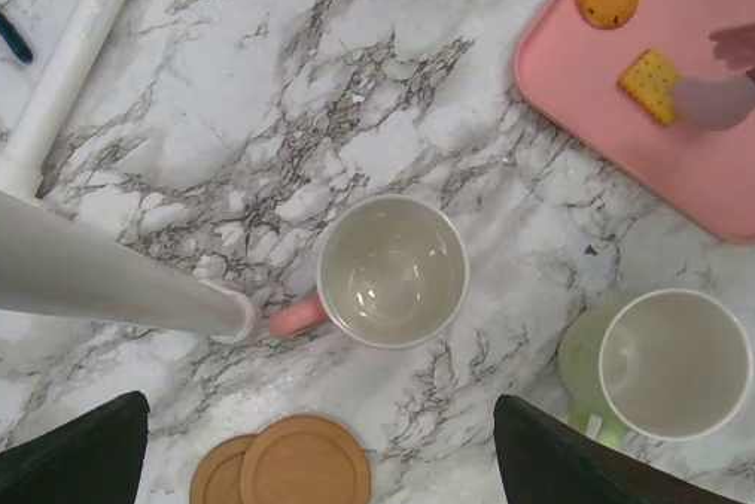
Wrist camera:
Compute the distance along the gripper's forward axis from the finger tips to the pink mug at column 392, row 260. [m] 0.214 meters forward.
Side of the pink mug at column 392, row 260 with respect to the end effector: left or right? Right, no doubt.
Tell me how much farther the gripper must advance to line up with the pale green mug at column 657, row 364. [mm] 147 millimeters or so.
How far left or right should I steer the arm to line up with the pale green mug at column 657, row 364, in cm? Approximately 21.0 centimeters right.
